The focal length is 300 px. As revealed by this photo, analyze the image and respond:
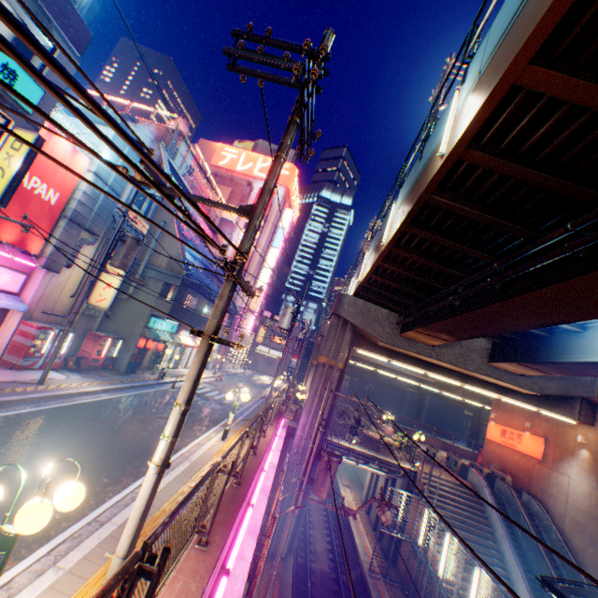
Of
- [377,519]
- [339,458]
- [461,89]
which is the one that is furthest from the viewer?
[377,519]

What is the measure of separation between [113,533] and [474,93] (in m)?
11.1

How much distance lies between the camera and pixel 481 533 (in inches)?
686

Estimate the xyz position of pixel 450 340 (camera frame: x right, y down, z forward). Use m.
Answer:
(7.95, 2.18, 15.66)

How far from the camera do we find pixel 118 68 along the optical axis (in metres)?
59.8

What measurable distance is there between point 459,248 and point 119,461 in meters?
12.3

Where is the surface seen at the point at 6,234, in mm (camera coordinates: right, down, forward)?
(-11335, -2513, 11570)

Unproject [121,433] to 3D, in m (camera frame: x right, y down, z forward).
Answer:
(-6.49, 4.89, 10.90)

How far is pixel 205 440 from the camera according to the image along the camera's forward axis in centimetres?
1298

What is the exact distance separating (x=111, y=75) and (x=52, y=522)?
3116 inches

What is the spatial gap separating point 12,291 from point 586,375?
2587 centimetres

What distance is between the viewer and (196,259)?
2908 centimetres

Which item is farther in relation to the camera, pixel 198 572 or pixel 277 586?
pixel 277 586

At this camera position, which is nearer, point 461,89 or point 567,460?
point 461,89

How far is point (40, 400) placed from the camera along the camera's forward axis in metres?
11.3

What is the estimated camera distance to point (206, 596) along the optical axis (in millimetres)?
4574

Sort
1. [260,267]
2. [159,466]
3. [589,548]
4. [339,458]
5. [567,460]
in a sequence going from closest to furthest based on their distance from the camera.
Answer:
[159,466]
[339,458]
[589,548]
[567,460]
[260,267]

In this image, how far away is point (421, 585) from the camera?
52.9 ft

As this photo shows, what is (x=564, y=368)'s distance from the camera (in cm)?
1366

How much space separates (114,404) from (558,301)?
16994 millimetres

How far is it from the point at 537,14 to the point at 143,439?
47.4 ft

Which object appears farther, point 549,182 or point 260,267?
point 260,267

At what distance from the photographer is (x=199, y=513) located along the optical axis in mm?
4762
